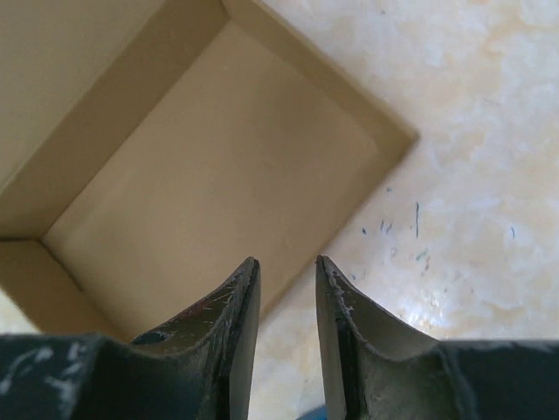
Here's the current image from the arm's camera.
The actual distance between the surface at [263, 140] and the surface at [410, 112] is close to 11.3 cm.
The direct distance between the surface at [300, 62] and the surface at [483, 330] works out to 23.3 cm.
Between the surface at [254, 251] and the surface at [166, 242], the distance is 7.2 cm.
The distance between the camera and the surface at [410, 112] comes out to 27.4 cm.
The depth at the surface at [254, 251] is 29.0 cm.
